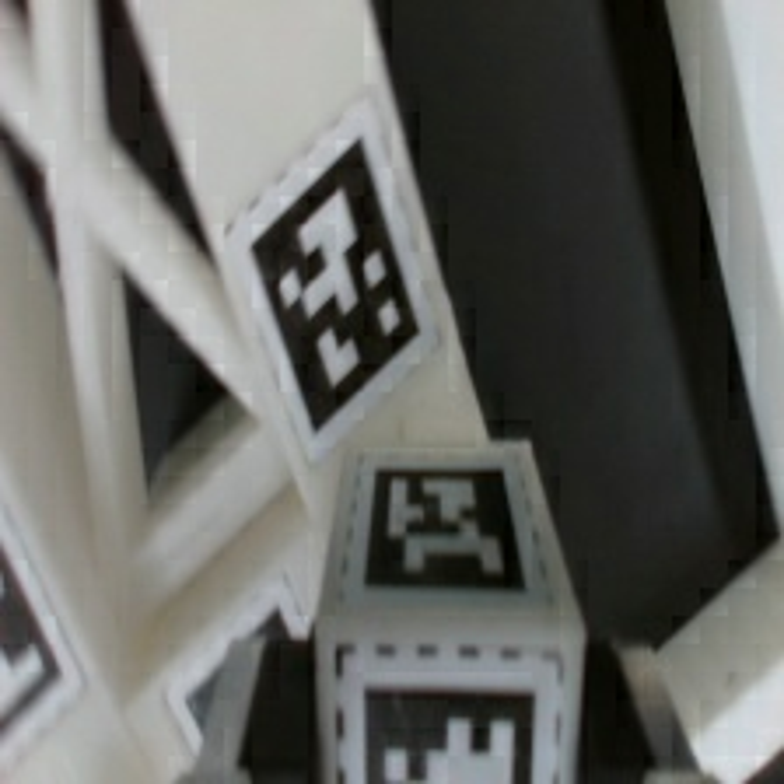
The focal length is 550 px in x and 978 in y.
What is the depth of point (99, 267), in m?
0.122
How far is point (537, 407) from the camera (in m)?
0.200
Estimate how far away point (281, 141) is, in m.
0.108
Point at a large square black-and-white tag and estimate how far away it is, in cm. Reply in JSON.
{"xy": [327, 260], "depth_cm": 11.2}
